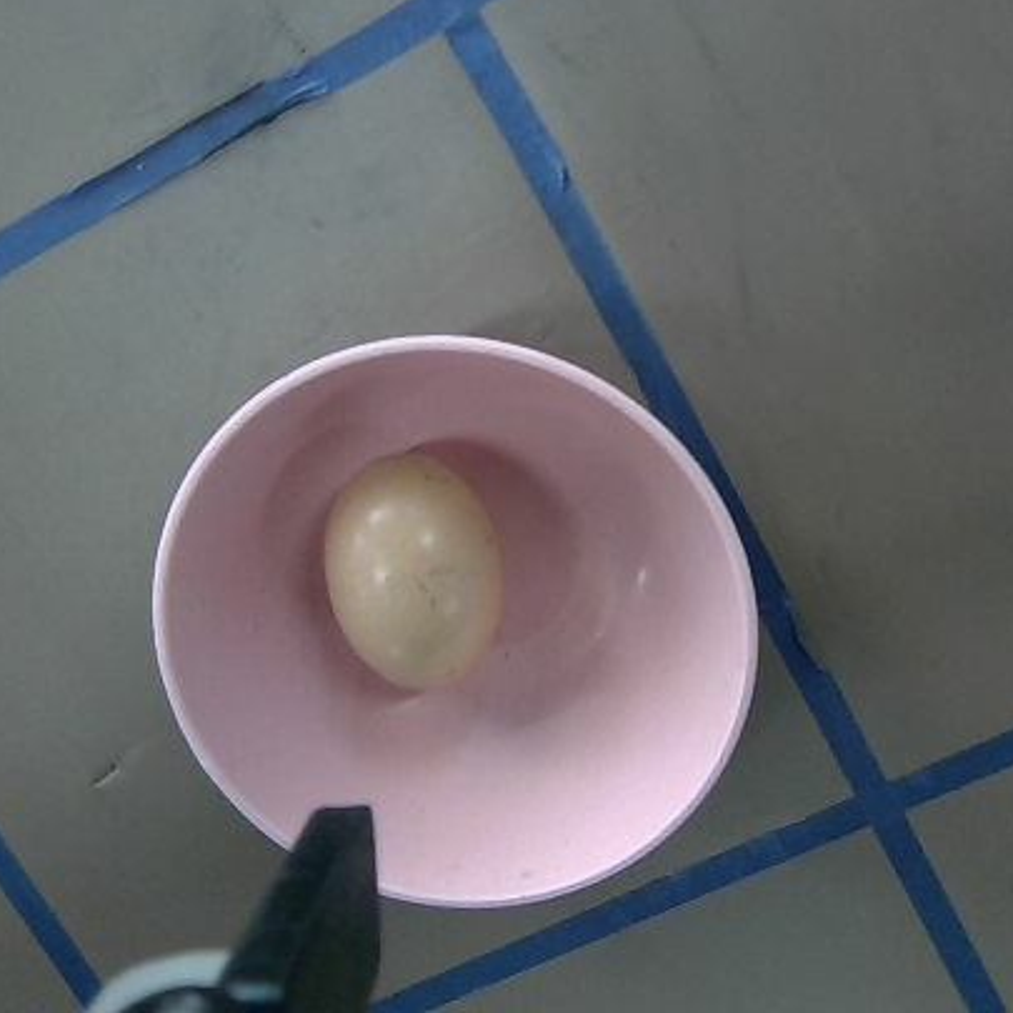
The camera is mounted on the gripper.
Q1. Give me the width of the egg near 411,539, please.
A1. 4.3 centimetres.

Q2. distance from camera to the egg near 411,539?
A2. 27.8 centimetres.

